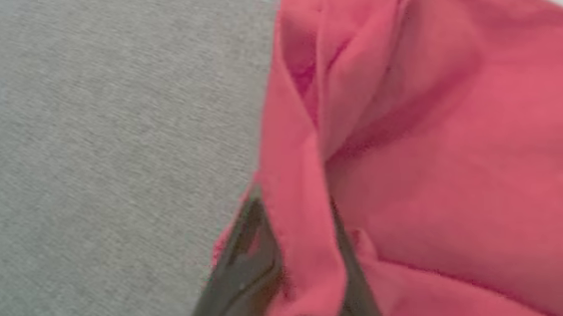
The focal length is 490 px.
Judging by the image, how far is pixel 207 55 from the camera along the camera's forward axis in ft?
0.696

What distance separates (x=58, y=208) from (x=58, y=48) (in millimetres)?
91

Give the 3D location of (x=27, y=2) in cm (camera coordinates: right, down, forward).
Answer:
(-14.3, -8.8, 27.3)

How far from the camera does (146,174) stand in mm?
192

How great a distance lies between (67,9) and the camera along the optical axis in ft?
0.850

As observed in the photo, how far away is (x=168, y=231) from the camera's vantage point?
17.8cm

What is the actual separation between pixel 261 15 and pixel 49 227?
4.91 inches

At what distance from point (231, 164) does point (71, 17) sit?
0.454 feet

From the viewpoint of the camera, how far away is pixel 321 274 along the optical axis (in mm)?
75

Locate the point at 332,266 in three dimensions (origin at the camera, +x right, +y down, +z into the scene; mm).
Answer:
(8, 17, 75)

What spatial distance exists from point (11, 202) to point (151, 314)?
0.293 feet

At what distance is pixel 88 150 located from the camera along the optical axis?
20.8cm

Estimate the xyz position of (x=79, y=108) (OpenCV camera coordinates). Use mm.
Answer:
(-91, -22, 220)

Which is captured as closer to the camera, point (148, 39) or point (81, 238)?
point (81, 238)

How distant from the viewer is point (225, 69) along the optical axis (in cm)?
20.5

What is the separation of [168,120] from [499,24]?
0.127 meters

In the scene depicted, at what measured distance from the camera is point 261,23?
212mm

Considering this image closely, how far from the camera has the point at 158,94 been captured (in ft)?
0.687
